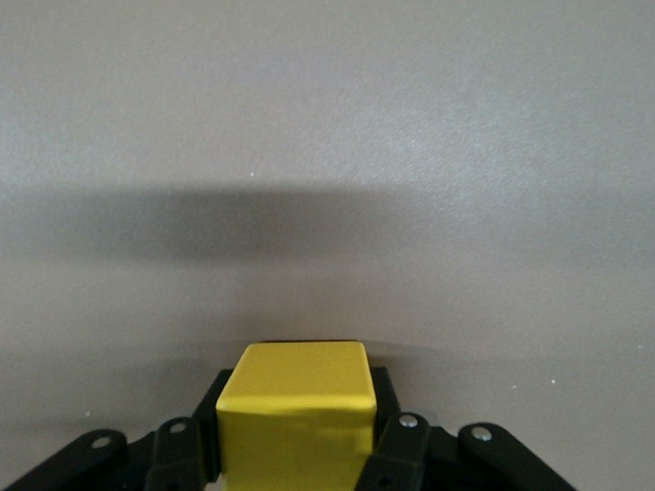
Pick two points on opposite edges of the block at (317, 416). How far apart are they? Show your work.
True size: about 4.9 cm
Opposite edges: (217, 416), (376, 416)
Size in the image = 376 - 217 = 159 px
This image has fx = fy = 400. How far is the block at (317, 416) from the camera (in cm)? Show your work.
Distance from the camera = focal length * true size / size in the image = 400 * 4.9 / 159 = 12.3 cm
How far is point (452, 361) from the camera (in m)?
0.164
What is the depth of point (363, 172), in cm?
15.6
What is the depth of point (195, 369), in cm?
16.9
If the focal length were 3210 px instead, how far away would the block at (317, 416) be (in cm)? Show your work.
Distance from the camera = focal length * true size / size in the image = 3210 * 4.9 / 159 = 98.9 cm
